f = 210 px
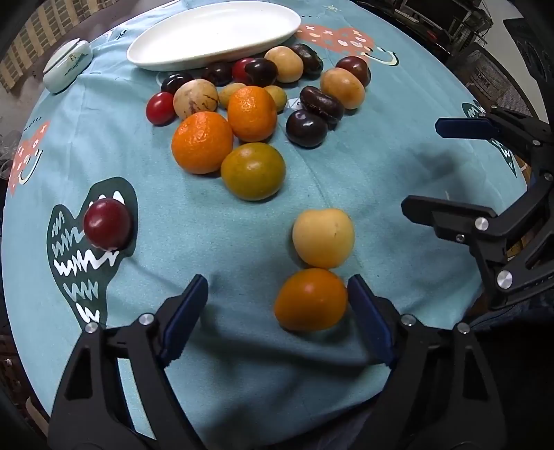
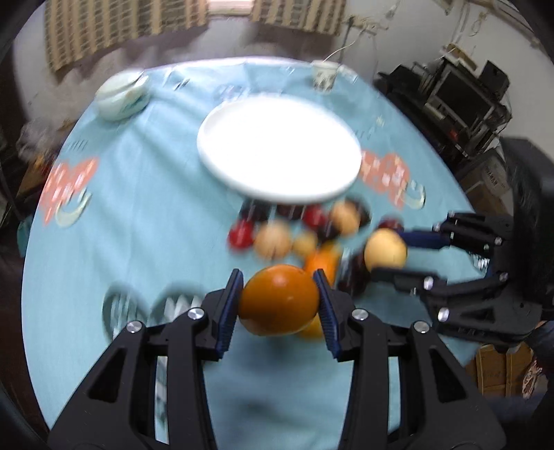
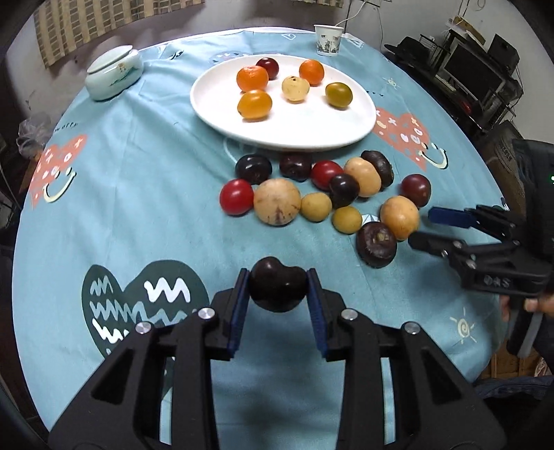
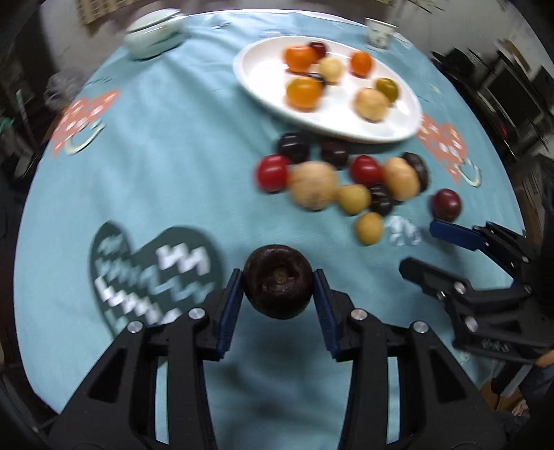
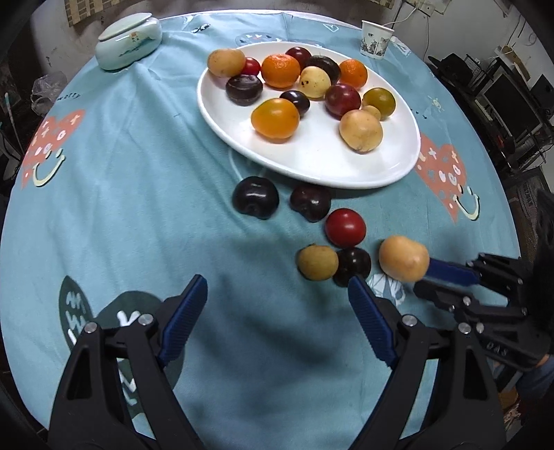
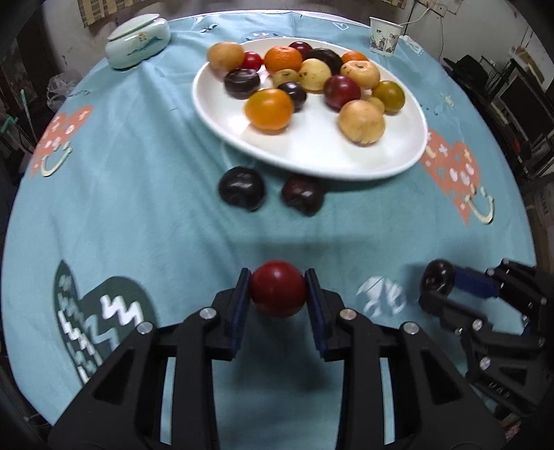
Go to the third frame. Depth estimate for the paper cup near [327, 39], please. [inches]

13.9 inches.

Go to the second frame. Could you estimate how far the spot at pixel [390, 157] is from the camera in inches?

14.9 inches.

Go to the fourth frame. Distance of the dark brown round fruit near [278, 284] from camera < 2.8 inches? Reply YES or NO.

NO.

